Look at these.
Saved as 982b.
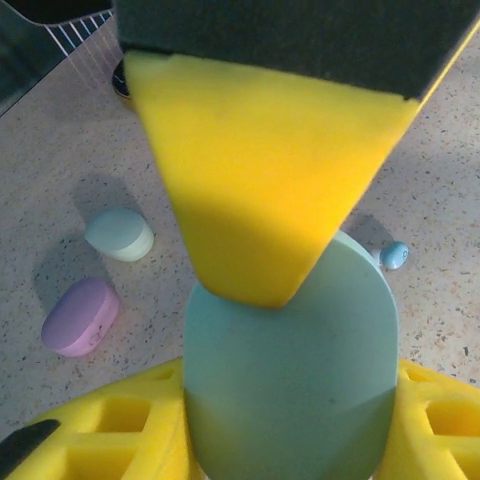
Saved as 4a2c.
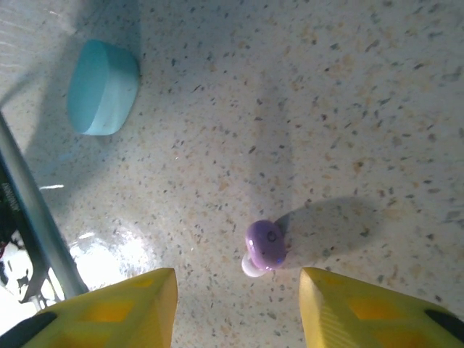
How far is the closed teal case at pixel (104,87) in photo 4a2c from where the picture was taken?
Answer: roughly 16.1 cm
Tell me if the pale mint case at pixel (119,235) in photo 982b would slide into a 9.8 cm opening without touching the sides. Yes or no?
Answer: yes
